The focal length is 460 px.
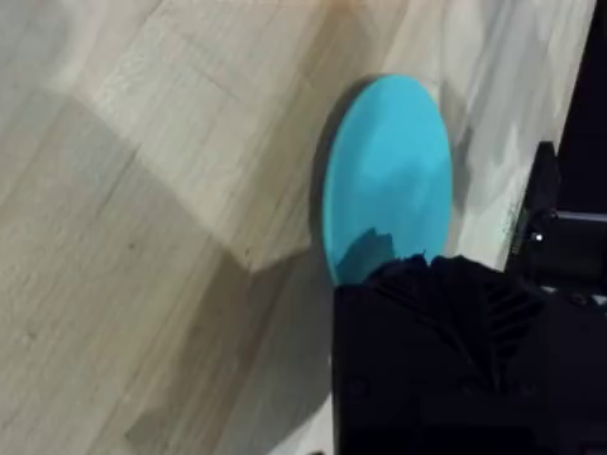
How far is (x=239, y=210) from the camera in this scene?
0.151 metres

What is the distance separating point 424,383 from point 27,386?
0.098 meters

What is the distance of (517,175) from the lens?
0.381 m

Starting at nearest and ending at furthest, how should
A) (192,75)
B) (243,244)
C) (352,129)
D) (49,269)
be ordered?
(49,269) → (192,75) → (243,244) → (352,129)

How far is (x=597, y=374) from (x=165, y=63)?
0.472ft

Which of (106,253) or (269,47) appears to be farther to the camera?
(269,47)

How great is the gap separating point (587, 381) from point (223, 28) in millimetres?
142

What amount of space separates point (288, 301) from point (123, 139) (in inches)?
3.33

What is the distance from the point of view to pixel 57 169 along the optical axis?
108 mm

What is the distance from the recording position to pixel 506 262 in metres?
0.384

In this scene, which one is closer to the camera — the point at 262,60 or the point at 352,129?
the point at 262,60

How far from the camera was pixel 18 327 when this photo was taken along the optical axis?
4.13 inches

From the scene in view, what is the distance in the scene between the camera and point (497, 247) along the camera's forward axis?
363mm

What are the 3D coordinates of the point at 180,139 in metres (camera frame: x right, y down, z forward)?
(-0.035, -0.025, 0.132)

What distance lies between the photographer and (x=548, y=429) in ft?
0.333

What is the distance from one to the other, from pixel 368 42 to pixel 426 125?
0.056 metres

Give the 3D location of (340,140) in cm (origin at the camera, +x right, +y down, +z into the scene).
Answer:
(1.5, -3.3, 17.7)

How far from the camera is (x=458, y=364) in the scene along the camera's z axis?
13.1cm

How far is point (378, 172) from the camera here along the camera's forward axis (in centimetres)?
20.4

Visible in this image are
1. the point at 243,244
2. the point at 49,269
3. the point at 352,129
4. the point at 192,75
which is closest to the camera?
the point at 49,269

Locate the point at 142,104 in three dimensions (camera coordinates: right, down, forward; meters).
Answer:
(-0.042, -0.032, 0.122)

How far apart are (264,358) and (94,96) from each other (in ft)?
0.336
